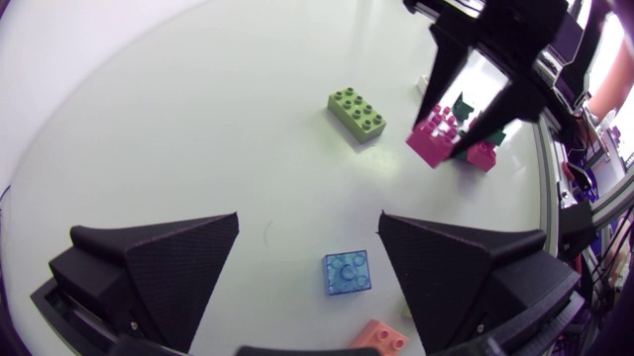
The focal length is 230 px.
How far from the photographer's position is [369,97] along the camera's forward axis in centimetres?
26.8

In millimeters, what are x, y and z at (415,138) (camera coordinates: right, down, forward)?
(78, -16, 148)

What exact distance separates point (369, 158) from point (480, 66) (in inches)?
17.13

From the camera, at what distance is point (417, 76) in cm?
30.6

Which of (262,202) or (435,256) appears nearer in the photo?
(435,256)

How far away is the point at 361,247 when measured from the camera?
0.566ft

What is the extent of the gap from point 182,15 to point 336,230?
0.621 meters

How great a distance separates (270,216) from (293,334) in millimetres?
101

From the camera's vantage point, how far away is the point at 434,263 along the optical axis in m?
0.061

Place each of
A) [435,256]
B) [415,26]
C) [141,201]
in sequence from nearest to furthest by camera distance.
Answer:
1. [435,256]
2. [141,201]
3. [415,26]

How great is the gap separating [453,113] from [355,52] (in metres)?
0.177

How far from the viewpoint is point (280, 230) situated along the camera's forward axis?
0.583 ft

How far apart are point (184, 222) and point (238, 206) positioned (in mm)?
114

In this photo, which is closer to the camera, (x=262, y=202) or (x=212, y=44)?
(x=262, y=202)

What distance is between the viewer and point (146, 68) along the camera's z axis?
0.302m

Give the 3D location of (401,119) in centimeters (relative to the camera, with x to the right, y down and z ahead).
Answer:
(11.5, -5.0, 25.2)

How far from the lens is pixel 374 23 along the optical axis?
1.341ft

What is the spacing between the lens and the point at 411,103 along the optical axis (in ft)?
0.883

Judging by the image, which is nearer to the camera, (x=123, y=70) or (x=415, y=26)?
(x=123, y=70)

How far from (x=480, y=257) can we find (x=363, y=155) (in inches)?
7.15

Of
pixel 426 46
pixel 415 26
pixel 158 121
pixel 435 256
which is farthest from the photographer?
pixel 415 26

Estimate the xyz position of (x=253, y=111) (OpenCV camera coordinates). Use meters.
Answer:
(-0.060, -0.056, 0.246)

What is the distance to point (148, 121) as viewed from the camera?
0.773ft
